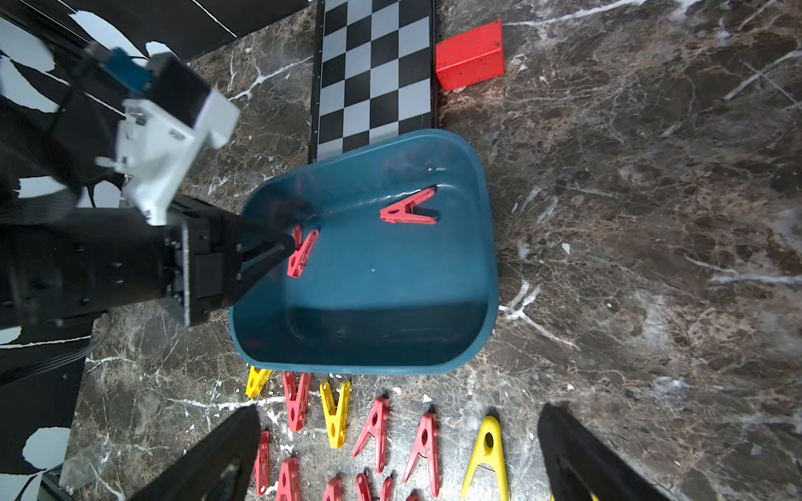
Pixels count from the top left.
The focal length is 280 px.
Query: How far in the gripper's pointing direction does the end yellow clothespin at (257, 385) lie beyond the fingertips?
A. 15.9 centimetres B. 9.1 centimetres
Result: A. 15.9 centimetres
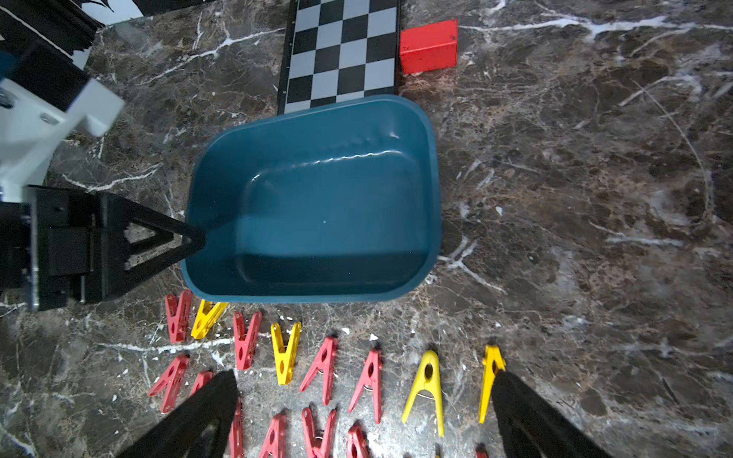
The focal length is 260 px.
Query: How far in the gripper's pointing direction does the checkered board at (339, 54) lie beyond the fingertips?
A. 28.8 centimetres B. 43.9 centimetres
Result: A. 28.8 centimetres
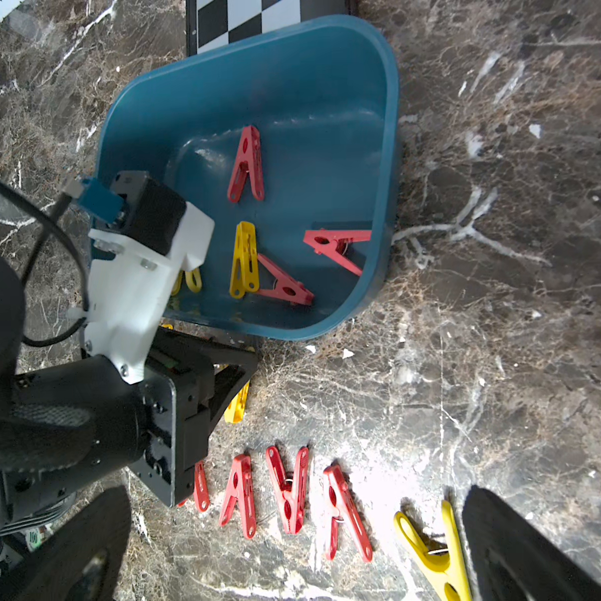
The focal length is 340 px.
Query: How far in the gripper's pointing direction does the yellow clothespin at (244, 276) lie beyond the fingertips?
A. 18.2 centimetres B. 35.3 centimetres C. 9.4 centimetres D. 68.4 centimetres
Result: A. 18.2 centimetres
